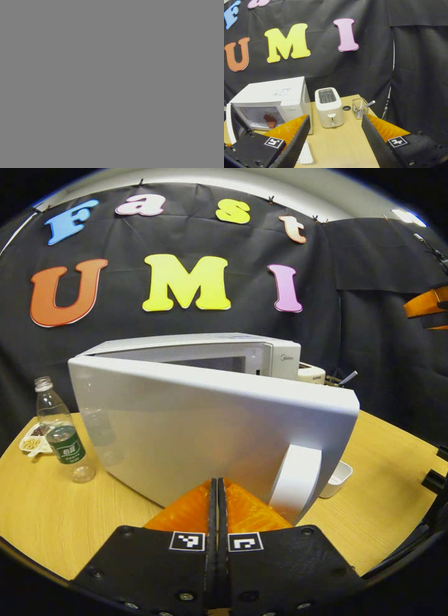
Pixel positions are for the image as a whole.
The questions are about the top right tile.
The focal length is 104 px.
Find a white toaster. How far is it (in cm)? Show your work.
Pixel: (329, 108)
Opposite edges: (317, 109), (342, 105)
Apparent size = √((342 − 317)² + (109 − 105)²) = 25 px
Real size ≈ 11.7 cm
Depth = focal length × real size / apparent size = 104 × 11.7 / 25 = 48.7 cm
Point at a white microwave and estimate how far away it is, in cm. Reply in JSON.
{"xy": [275, 94], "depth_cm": 41.7}
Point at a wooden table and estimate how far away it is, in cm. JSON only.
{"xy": [344, 148], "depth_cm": 34.8}
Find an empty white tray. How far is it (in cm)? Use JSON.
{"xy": [306, 153], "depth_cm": 31.5}
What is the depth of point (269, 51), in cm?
69.1
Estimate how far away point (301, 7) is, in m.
0.644
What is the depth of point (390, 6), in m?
0.658
